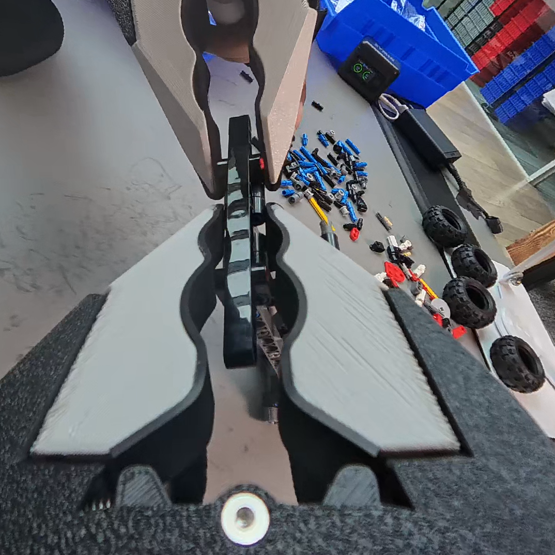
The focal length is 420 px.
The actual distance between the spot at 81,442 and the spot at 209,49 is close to 210mm.
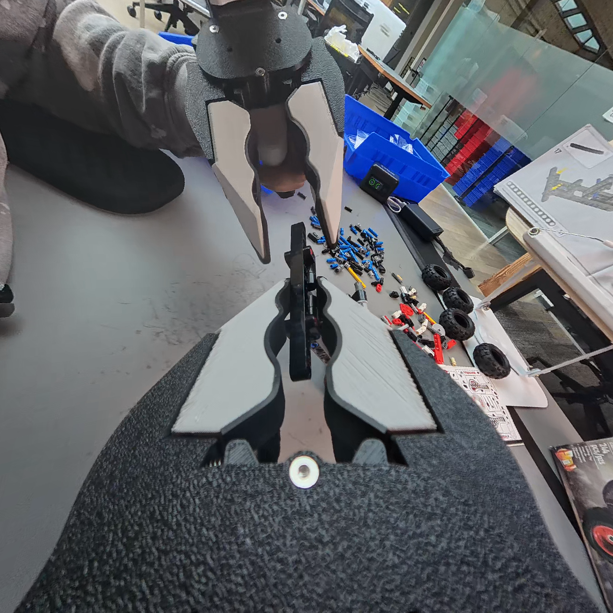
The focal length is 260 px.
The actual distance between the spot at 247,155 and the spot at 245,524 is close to 171mm.
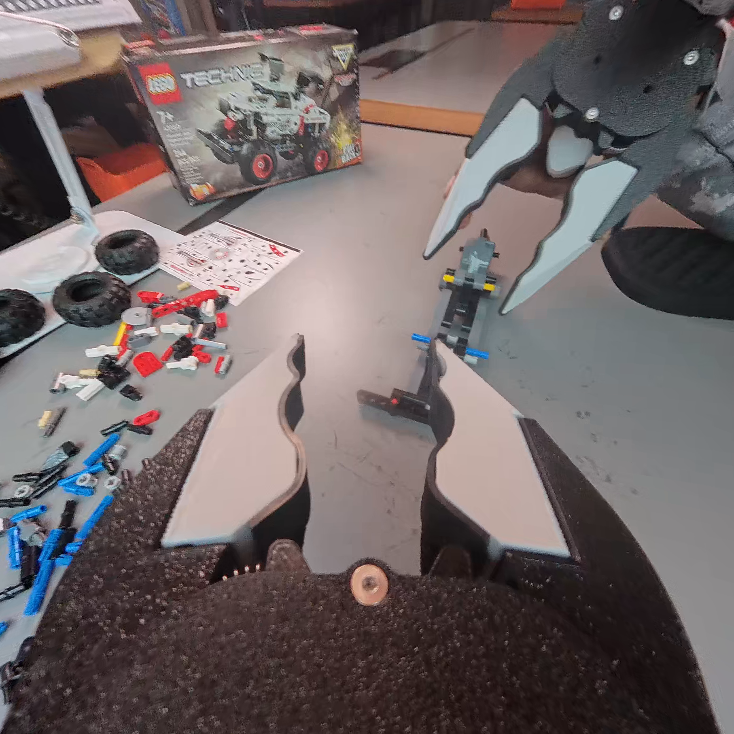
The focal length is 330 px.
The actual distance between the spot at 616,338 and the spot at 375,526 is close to 252mm.
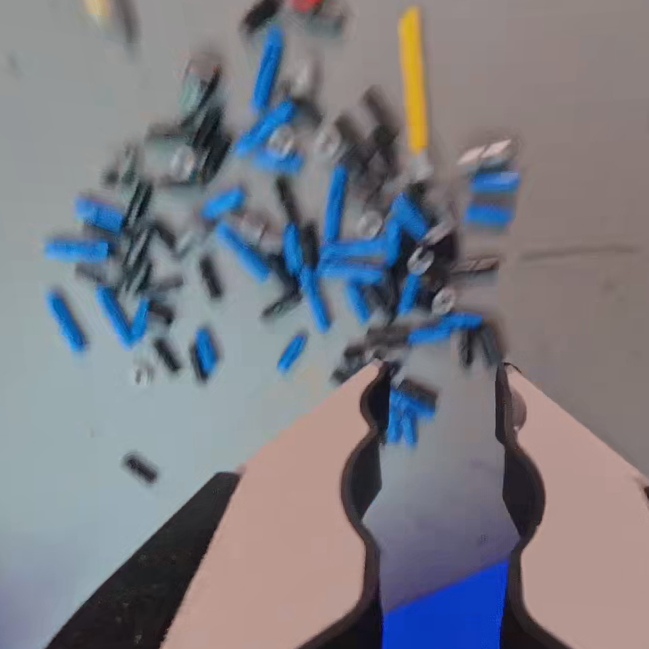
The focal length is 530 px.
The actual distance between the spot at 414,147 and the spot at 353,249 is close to 40mm.
